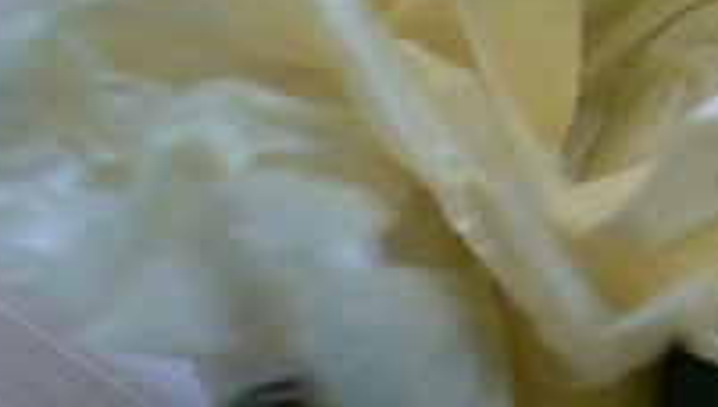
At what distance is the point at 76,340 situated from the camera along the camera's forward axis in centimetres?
17.8

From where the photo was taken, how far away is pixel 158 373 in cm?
17.3

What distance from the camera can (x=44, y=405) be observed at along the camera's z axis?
17.2 cm

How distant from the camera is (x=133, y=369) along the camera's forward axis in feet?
0.570

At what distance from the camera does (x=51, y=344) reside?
0.586 feet
